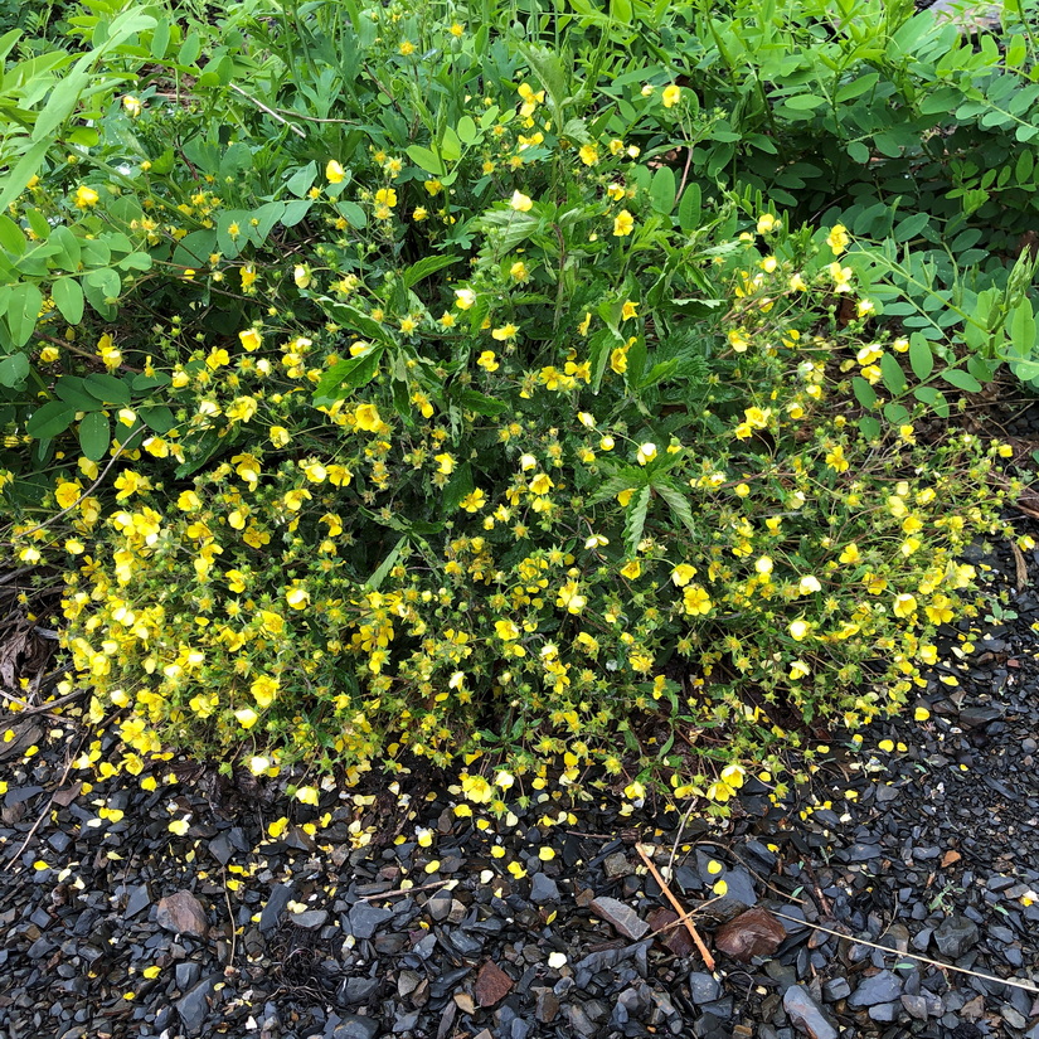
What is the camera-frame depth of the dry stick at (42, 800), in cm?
60.7
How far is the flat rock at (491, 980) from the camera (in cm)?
51.6
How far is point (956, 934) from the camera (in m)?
0.529
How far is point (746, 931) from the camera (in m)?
0.529
